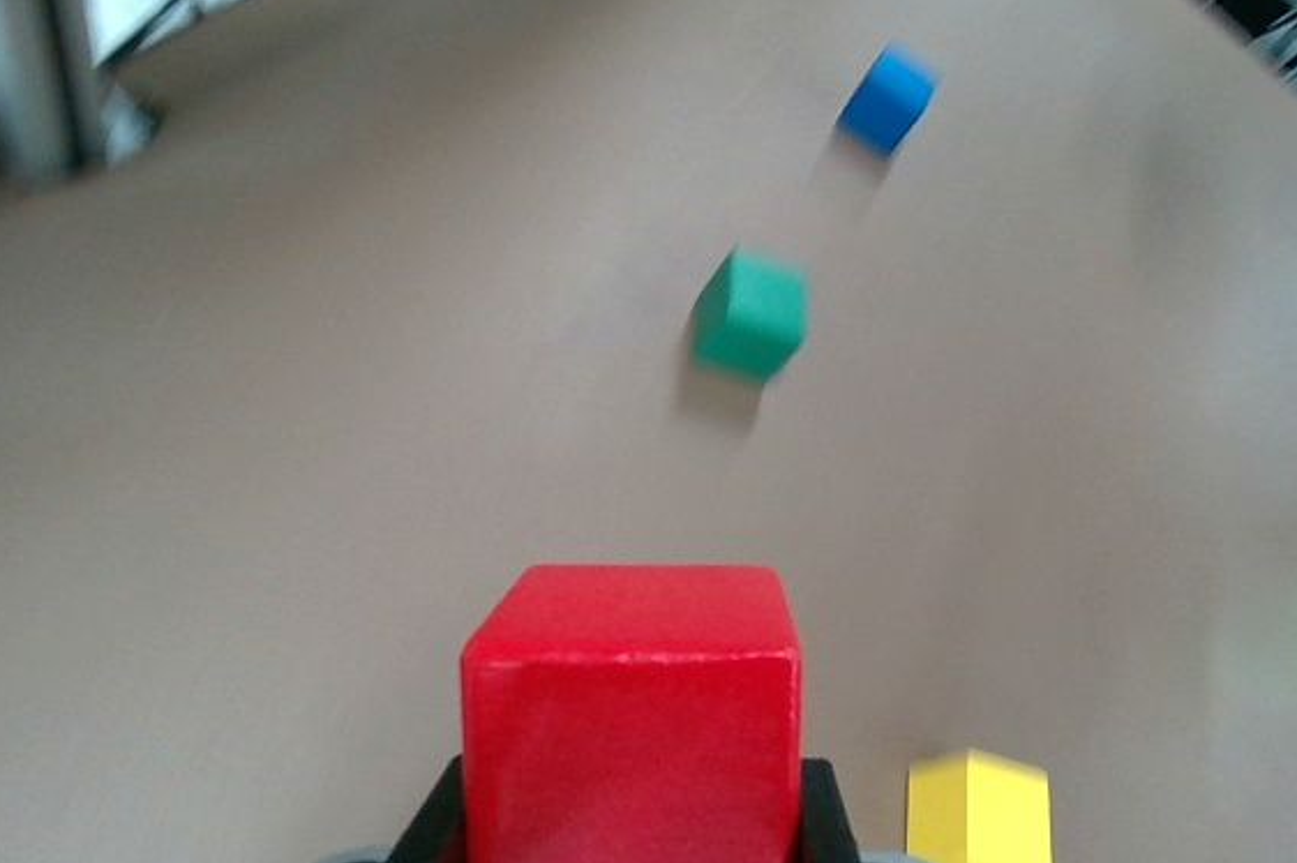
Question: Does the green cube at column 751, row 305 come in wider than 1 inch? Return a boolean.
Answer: true

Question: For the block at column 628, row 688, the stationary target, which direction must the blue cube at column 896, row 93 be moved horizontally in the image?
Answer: left

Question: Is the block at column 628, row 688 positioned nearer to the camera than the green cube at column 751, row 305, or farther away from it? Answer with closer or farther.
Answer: closer

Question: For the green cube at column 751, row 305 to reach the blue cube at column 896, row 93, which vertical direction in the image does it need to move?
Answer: up

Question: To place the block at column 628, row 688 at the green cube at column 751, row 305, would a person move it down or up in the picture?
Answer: up

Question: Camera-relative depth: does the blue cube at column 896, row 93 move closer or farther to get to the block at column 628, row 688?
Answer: closer

